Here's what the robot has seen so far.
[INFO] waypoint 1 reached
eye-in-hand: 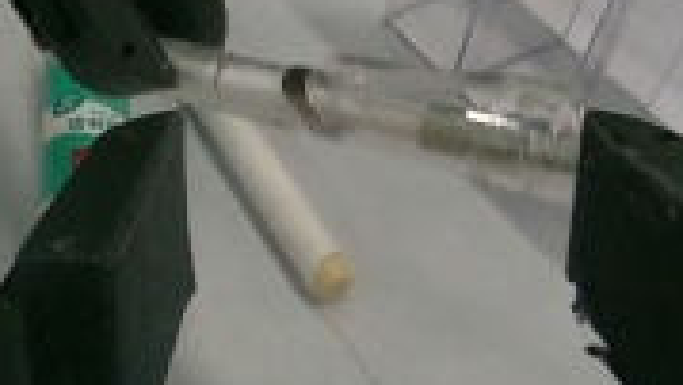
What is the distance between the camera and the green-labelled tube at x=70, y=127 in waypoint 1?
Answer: Somewhere near 219 mm.
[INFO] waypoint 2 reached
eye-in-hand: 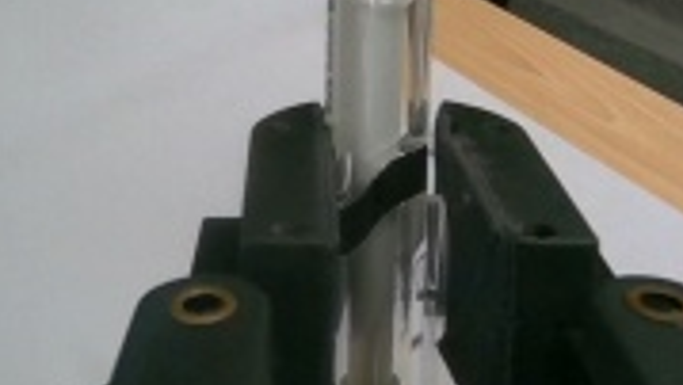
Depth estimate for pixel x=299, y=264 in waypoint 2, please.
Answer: The depth is 78 mm.
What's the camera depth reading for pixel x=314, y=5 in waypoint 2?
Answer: It's 475 mm away.
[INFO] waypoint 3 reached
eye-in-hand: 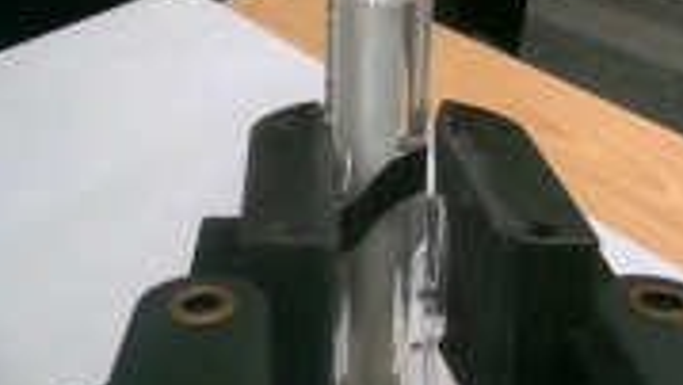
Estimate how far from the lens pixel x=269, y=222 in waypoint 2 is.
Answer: About 81 mm.
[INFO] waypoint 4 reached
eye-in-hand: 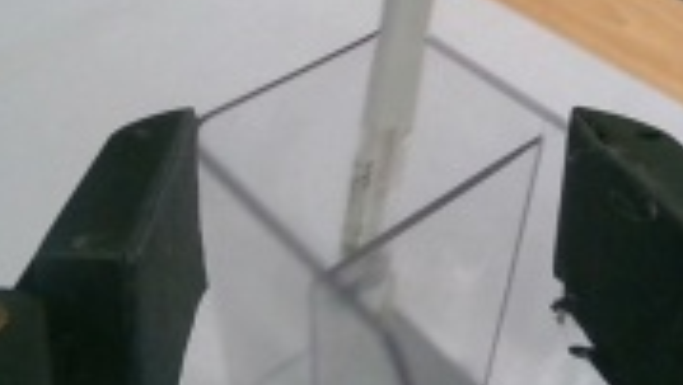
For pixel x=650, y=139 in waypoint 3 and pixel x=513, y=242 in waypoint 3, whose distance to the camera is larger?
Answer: Pixel x=650, y=139 in waypoint 3 is deeper.
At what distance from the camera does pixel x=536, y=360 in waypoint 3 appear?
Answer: I'd say 80 mm.
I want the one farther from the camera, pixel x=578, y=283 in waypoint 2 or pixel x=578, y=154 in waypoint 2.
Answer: Pixel x=578, y=154 in waypoint 2 is farther.
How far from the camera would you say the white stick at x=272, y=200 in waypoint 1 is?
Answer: Approximately 234 mm.
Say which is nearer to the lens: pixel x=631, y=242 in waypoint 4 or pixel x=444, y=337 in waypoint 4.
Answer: The nearer one is pixel x=631, y=242 in waypoint 4.
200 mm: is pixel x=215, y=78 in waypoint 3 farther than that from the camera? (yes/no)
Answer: yes
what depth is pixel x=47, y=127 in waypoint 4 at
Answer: Depth: 314 mm.
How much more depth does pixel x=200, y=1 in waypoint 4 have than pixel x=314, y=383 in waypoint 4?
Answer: Just about 212 mm.
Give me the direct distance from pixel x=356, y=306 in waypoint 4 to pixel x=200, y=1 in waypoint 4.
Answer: They're about 274 mm apart.
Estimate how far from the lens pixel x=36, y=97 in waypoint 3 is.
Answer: Roughly 400 mm from the viewpoint.
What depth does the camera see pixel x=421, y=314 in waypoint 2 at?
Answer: Looks like 111 mm.
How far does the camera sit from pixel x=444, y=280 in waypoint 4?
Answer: 180 mm from the camera.
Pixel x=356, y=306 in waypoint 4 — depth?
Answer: It's roughly 133 mm from the lens.
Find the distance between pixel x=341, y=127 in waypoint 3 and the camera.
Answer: Estimated at 107 mm.
